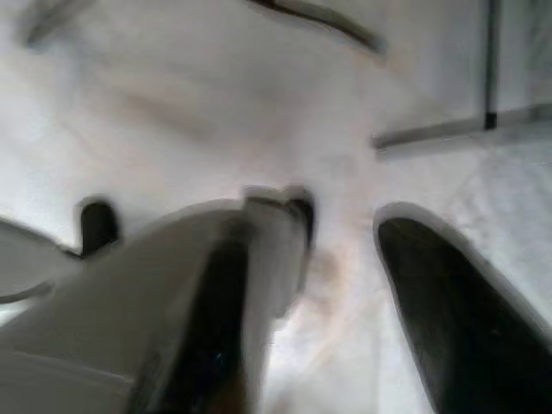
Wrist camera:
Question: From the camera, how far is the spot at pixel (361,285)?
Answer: 61.0 cm

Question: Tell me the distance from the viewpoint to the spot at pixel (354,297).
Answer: 61.2 cm

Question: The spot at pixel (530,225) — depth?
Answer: 59.4 cm

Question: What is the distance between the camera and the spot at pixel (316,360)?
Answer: 62.4 cm

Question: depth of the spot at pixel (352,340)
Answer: 61.7 cm

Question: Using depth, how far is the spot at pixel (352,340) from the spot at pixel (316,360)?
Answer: 7.6 cm

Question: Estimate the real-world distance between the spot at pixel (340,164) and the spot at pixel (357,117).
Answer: 8.4 cm

